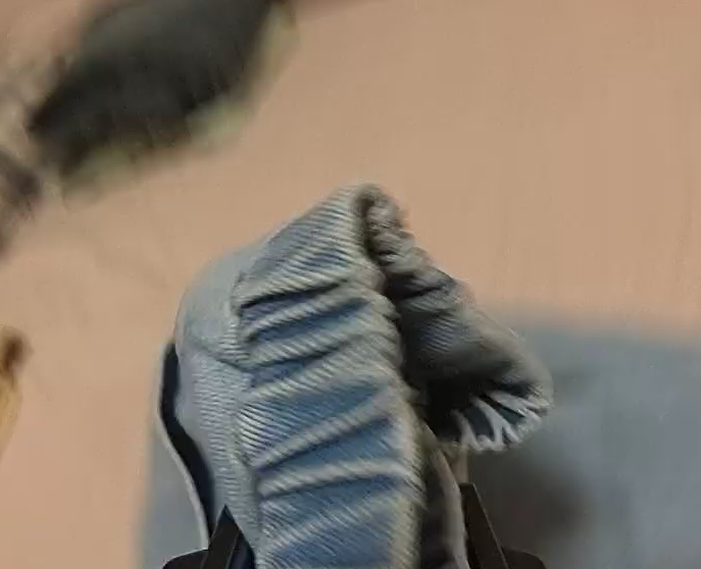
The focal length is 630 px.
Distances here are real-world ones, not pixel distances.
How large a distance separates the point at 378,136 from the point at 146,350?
0.203 metres

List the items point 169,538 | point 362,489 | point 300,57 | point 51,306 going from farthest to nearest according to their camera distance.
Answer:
point 300,57, point 51,306, point 169,538, point 362,489

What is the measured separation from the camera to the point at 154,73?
1.647 ft

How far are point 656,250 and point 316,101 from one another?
313mm

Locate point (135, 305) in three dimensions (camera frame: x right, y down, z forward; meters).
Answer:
(-0.150, 0.013, 0.422)

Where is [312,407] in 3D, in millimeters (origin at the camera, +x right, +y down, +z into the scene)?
(-6, 19, 95)

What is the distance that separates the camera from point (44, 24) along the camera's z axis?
0.785 meters

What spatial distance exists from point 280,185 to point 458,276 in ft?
0.586

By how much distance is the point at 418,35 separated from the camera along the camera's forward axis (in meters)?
0.482

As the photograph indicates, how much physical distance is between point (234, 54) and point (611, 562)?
490mm

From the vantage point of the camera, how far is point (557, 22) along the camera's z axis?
1.314ft

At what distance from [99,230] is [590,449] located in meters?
0.466

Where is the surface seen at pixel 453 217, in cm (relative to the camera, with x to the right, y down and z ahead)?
(5.3, -3.5, 32.1)

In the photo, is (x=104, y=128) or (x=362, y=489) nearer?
(x=362, y=489)

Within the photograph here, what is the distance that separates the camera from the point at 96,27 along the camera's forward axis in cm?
59.1

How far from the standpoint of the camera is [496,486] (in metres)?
0.211

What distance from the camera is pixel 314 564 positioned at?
83 millimetres

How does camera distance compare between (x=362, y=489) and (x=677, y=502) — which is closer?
(x=362, y=489)

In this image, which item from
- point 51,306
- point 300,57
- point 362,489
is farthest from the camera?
point 300,57

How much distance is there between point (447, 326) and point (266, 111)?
0.449m

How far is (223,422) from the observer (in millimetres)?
101

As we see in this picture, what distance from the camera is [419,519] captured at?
88mm

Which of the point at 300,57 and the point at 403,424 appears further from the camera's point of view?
the point at 300,57
